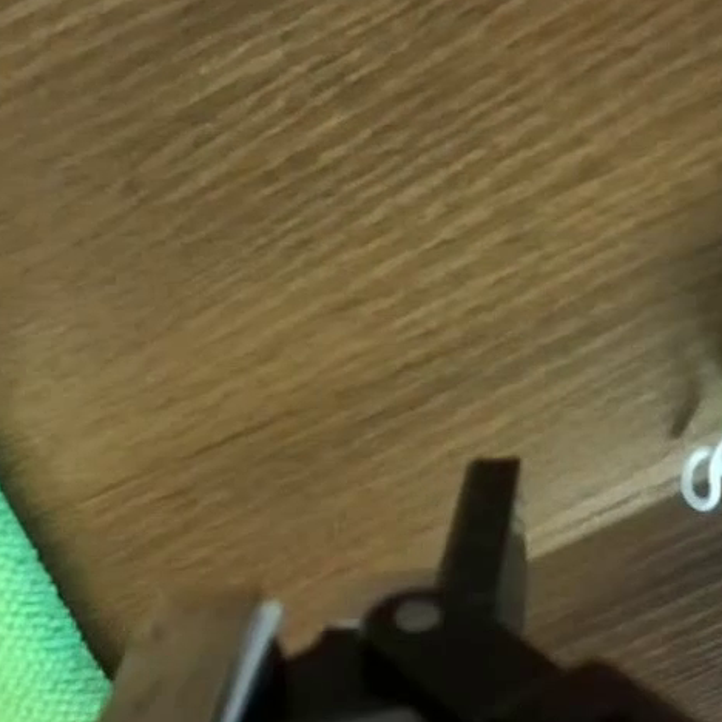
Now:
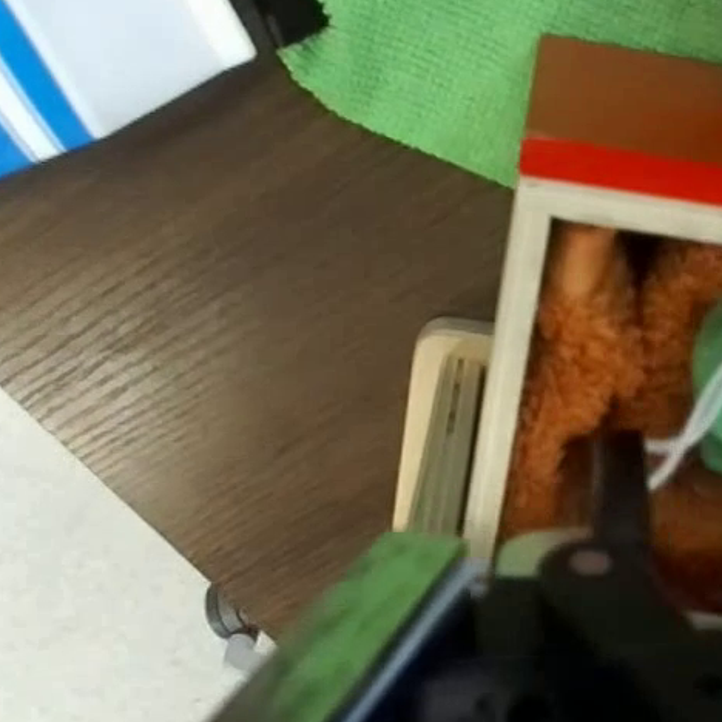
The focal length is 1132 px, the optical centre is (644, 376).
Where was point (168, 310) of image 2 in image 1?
out of view
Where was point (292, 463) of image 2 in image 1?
out of view
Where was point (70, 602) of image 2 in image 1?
out of view
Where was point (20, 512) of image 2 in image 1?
out of view
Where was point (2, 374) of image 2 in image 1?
out of view
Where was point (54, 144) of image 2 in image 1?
out of view
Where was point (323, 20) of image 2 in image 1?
out of view
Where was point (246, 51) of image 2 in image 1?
out of view
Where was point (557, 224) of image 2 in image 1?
out of view
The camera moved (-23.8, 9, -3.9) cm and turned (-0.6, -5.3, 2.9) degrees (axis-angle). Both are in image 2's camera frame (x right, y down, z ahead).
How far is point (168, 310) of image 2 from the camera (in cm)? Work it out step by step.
Same point in image 1: out of view, so can't triangulate
Depth ~ 28.2 cm
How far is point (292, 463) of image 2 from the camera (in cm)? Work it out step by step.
Same point in image 1: out of view, so can't triangulate
Depth ~ 30.5 cm
